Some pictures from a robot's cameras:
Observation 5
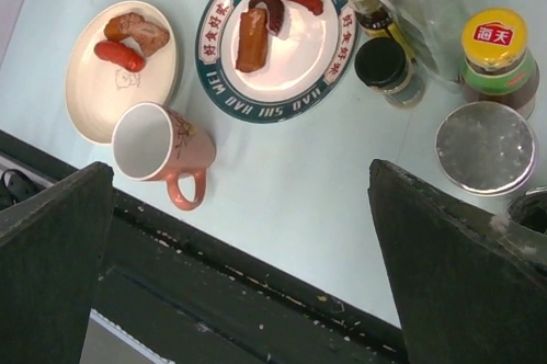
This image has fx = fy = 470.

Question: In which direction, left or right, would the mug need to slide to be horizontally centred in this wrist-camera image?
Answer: Right

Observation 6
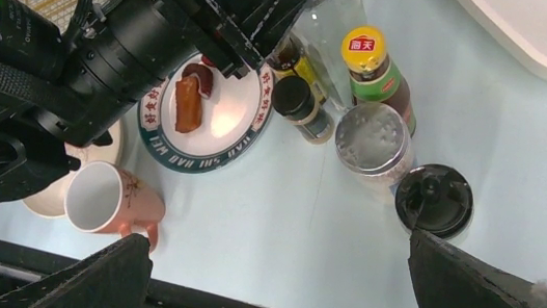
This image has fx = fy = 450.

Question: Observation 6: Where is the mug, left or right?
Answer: Left

